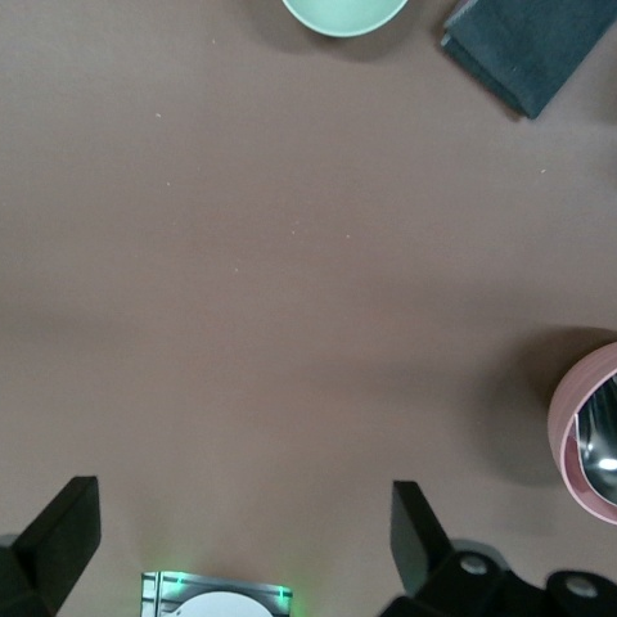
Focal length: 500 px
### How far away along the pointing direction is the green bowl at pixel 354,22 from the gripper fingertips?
0.280 meters

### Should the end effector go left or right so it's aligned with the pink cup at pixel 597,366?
right

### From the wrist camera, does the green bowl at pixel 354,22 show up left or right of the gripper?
right

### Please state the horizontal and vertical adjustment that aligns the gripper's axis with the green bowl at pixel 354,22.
0.073 meters to the right, then 0.269 meters up

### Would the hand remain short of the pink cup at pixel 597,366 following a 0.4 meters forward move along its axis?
no

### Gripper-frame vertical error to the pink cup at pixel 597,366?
0.029 meters down

